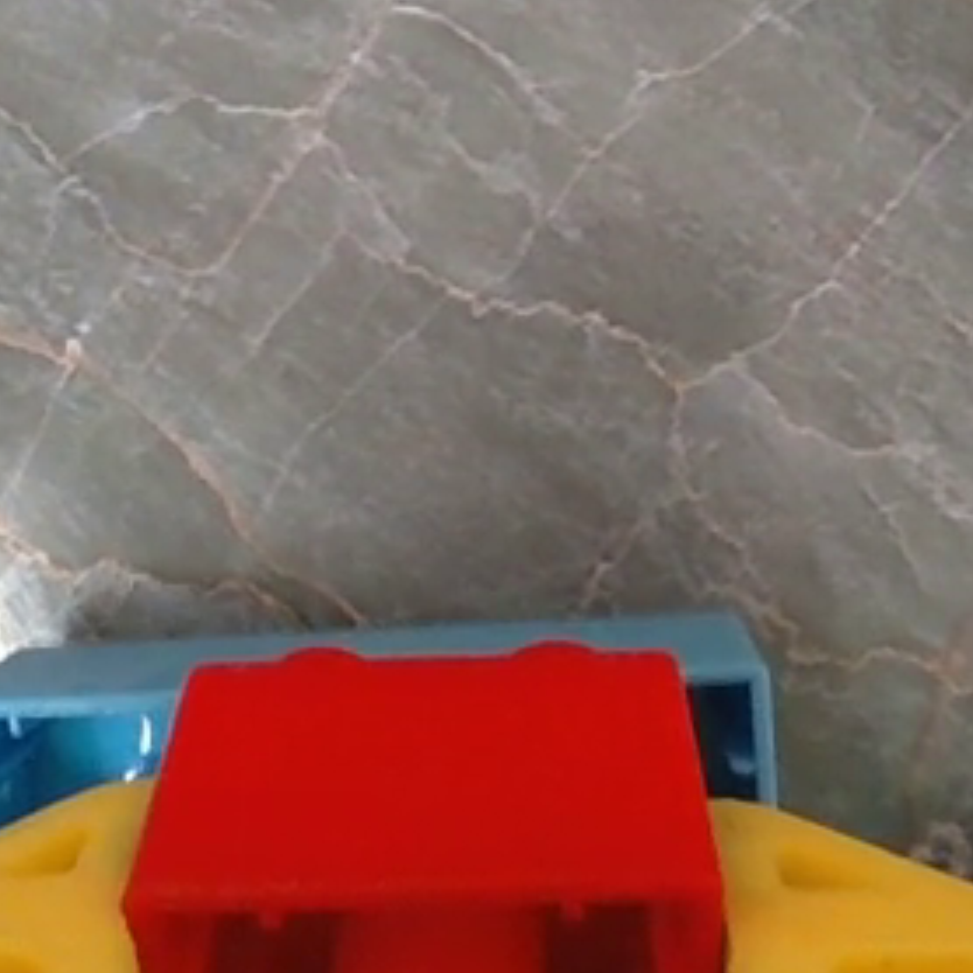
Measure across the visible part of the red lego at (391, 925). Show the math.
Physical size ~ 3.0 cm
Edge pixels: (131, 925), (722, 925)
Size in pixels = 722 - 131 = 591 px
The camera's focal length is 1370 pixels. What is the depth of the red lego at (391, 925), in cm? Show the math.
Depth = focal length * physical size / size in pixels = 1370 * 3.0 / 591 = 7.0 cm
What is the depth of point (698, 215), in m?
0.121
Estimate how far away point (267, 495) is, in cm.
12.5
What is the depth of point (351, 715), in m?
0.080
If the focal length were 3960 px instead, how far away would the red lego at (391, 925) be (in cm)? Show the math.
Depth = focal length * physical size / size in pixels = 3960 * 3.0 / 591 = 20.1 cm
